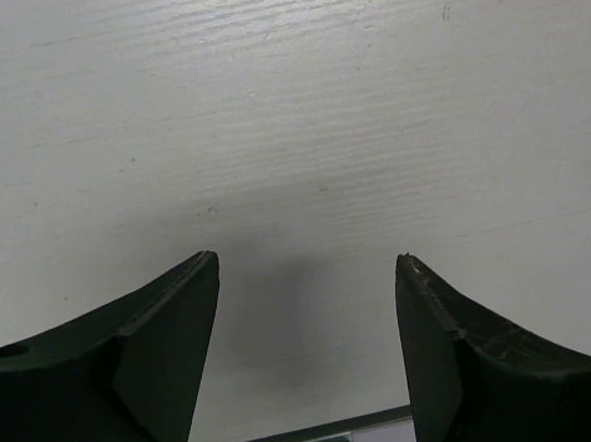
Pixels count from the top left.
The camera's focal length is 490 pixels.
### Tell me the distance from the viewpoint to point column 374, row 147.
23.4 cm.

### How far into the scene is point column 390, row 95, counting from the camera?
22.7 cm.

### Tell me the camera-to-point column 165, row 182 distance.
23.4 cm.

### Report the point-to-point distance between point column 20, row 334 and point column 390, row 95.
21.7 cm.

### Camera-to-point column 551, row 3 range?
21.9 cm.

